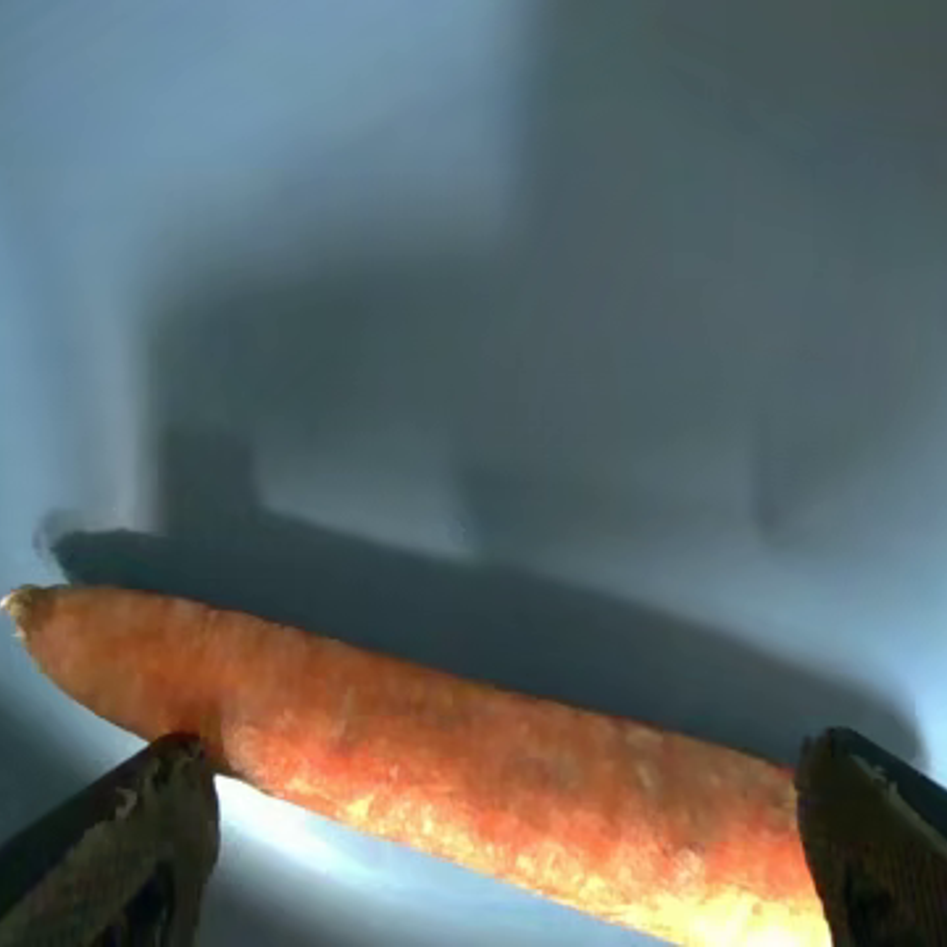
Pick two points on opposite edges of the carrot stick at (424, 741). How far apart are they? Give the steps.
Physical span ≈ 2.0 cm
Edge pixels: (394, 841), (445, 675)
Span in the image = sqrt((445 - 394)^2 + (841 - 675)^2) = 174 px
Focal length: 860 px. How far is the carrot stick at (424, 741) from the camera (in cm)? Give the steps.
Distance = focal length * physical span / span in the image = 860 * 2.0 / 174 = 9.9 cm
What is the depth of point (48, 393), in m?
0.093
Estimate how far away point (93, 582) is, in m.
0.102
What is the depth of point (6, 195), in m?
0.088
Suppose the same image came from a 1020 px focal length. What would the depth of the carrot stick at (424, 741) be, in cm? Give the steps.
Distance = focal length * physical span / span in the image = 1020 * 2.0 / 174 = 11.7 cm
